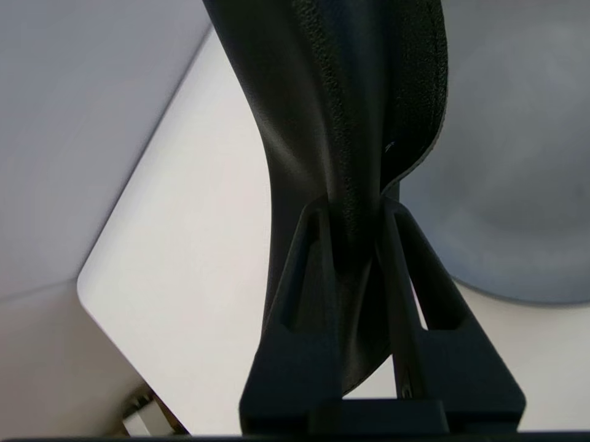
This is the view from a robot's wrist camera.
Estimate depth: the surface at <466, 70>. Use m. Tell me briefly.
Measured from the camera, the surface at <466, 70> is 0.266 meters away.
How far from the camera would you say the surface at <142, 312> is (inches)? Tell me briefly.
The distance from the camera to the surface at <142, 312> is 18.1 inches.
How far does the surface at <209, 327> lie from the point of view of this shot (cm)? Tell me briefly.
The depth of the surface at <209, 327> is 41.5 centimeters.
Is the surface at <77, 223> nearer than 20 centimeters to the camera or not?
no
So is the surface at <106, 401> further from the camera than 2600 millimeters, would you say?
no
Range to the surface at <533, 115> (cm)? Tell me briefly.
The range from the camera to the surface at <533, 115> is 25.2 centimeters.
